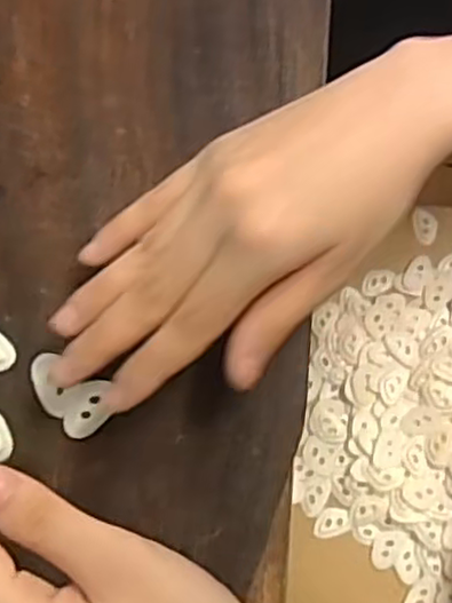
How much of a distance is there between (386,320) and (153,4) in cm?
25.1

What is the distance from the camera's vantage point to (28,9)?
0.37 m

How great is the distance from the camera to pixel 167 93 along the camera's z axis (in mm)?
351

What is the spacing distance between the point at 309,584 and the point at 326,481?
6.3 cm

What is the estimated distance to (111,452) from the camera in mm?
321

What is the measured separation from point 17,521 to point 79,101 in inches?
7.44

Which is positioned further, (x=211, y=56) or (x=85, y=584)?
(x=211, y=56)

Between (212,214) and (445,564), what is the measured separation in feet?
1.01

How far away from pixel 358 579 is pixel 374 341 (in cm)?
14.8

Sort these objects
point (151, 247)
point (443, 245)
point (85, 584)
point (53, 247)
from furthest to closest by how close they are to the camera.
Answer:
point (443, 245)
point (53, 247)
point (151, 247)
point (85, 584)

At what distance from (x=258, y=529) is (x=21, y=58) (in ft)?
0.78

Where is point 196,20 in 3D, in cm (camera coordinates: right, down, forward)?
(-1.4, -13.3, 35.8)

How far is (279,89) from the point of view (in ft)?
1.14

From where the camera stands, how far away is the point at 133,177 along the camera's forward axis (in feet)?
1.14

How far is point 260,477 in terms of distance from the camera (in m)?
0.31

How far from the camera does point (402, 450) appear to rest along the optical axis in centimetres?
47.9

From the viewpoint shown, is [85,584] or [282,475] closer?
[85,584]

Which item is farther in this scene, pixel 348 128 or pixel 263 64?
pixel 263 64

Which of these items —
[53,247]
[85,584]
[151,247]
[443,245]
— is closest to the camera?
[85,584]

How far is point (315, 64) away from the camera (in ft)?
1.15

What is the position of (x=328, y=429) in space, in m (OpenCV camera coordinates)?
(0.067, 0.082, 0.494)

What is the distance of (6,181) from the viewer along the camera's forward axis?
13.75 inches

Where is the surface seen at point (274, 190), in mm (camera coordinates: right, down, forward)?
(17, -39, 266)
